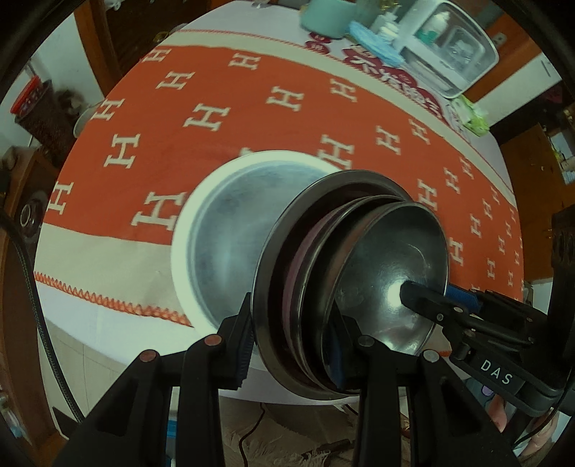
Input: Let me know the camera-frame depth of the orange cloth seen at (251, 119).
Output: 24.7 centimetres.
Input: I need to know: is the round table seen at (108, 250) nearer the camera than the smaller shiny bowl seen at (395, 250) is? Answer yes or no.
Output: No.
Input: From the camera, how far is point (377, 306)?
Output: 14.1 centimetres.
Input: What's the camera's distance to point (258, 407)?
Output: 19.1 centimetres.
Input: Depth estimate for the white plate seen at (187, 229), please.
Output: 18.8 centimetres.
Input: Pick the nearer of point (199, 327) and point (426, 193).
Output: Point (199, 327).
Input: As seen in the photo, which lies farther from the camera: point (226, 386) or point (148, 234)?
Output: Point (148, 234).
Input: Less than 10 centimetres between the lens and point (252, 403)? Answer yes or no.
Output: No.
